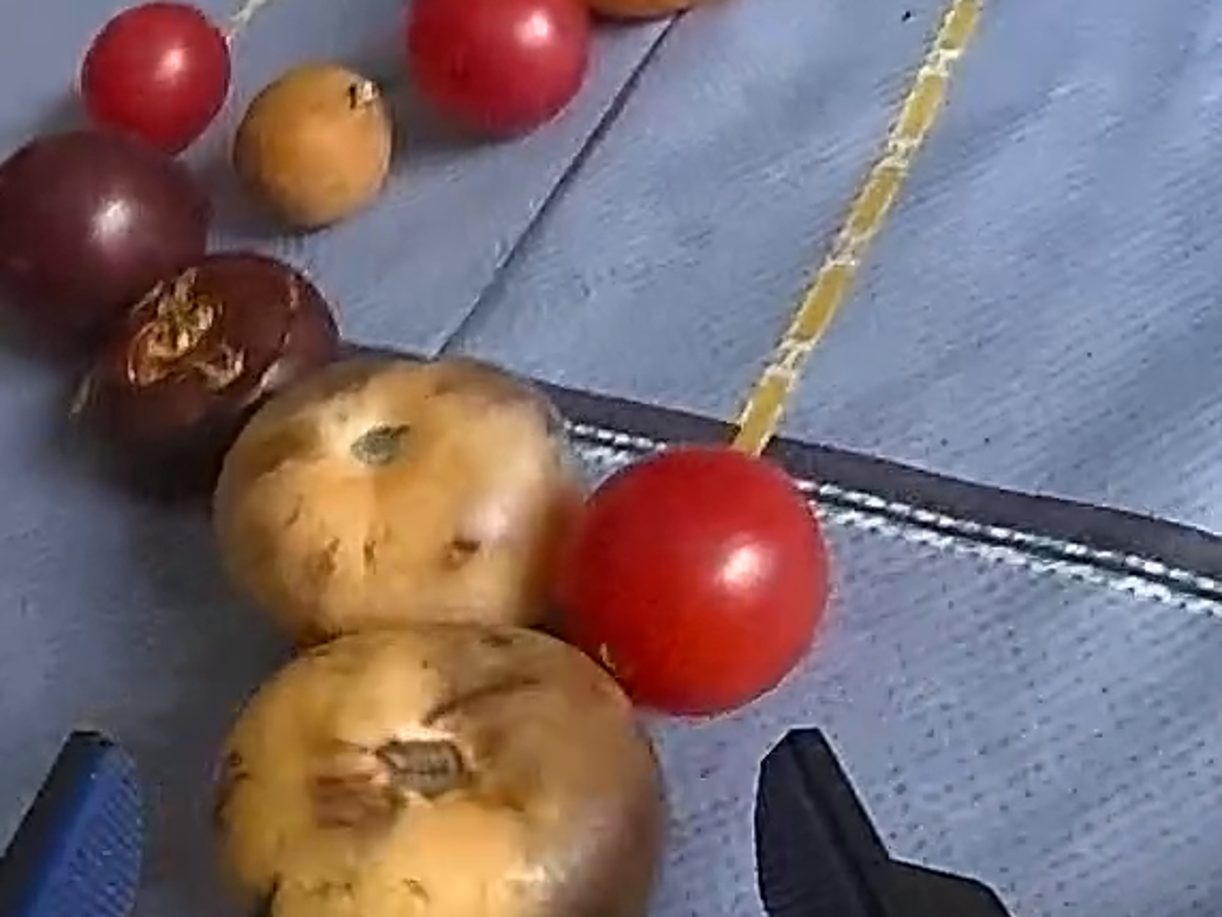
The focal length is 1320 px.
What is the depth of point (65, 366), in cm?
23.3
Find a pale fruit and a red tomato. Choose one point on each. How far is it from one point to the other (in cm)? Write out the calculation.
Pale fruit: at (436, 826), depth ~ 11.6 cm
Red tomato: at (697, 580), depth ~ 13.4 cm
Gap in the image plane ~ 3.4 cm
Depth gap = 13.4 - 11.6 = 1.8 cm
Distance = sqrt(gap in the image plane**2 + depth gap**2) = sqrt(3.4**2 + 1.8**2) = 3.8 cm
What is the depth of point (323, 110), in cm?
21.5
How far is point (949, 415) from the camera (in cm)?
16.1
